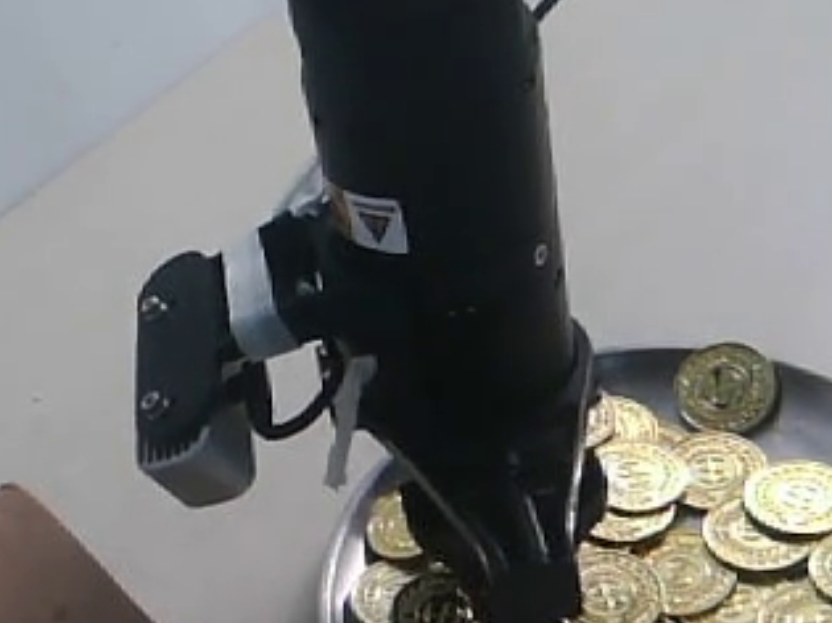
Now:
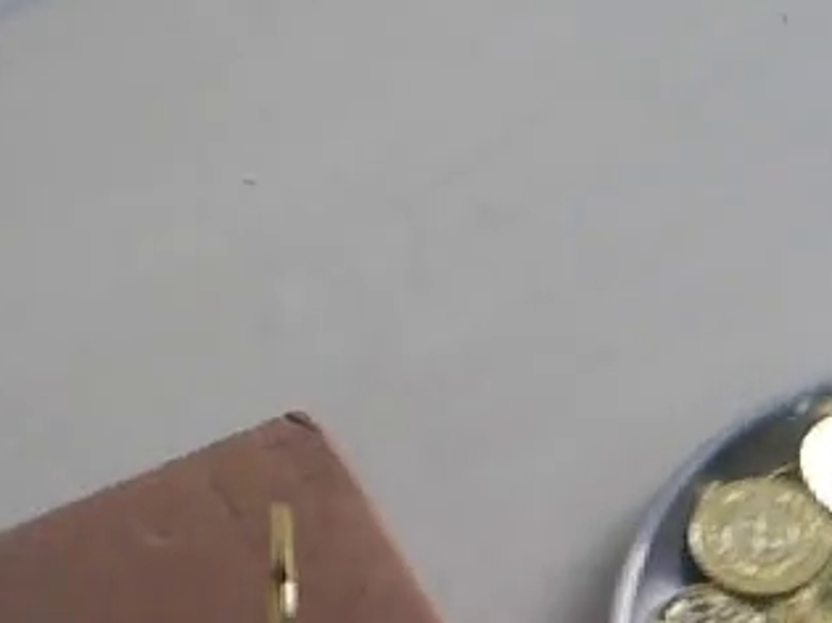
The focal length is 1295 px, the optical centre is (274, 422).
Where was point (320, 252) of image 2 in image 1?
[93, 432]
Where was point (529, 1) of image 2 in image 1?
[223, 223]
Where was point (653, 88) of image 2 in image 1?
hidden
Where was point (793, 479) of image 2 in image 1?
hidden
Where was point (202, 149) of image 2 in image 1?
out of view
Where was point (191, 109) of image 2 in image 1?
out of view
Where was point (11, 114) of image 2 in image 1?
out of view
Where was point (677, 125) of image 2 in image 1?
hidden
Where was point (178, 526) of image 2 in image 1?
out of view
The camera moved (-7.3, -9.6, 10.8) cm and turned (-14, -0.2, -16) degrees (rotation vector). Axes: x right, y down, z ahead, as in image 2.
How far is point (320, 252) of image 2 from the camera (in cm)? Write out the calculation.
Match in image 1: (93, 432)
Lens distortion: small
Corrected for the turn = (93, 432) rotated by (14, 0.2, 16) degrees = (141, 62)
Disparity in y = 62 - 252 = -190 px
Pixels from centre = 62 - 422 = -360 px
Depth = (focal length × move down - pixels from centre × move ahead) / disparity = (1295 × (-9.6) - (-360) × 10.8) / (-190) = (-12432 - (-3888)) / (-190) = -8544 / (-190) = 45.0 cm
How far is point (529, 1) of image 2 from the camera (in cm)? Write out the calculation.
Match in image 1: (223, 223)
Lens distortion: small
Corrected for the turn = (223, 223) rotated by (14, 0.2, 16) degrees = (331, -123)
Disparity in x = 331 - 529 = -198 px
Pixels from centre = 331 - 274 = 57 px
Depth = (focal length × move right - pixels from centre × move ahead) / disparity = (1295 × (-7.3) - 57 × 10.8) / (-198) = (-9453.5 - 615.6) / (-198) = -10069.1 / (-198) = 50.9 cm
